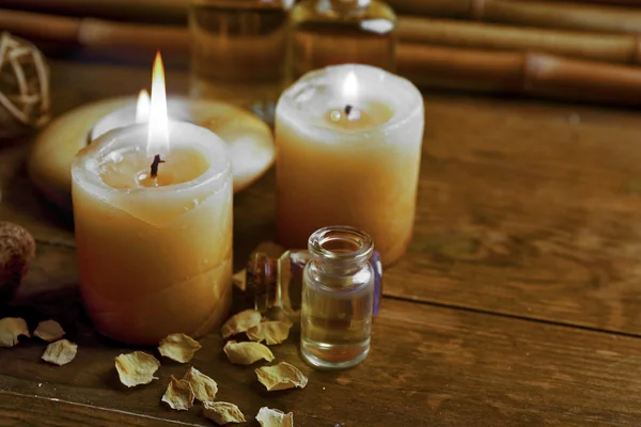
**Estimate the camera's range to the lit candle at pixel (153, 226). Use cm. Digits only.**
41.9

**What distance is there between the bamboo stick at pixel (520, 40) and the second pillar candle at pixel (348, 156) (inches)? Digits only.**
8.9

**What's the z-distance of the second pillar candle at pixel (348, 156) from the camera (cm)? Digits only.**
45.8

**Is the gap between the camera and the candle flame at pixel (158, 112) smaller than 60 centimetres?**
Yes.

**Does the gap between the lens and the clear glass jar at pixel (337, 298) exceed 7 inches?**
Yes.

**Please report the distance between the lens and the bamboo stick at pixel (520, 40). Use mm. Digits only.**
657

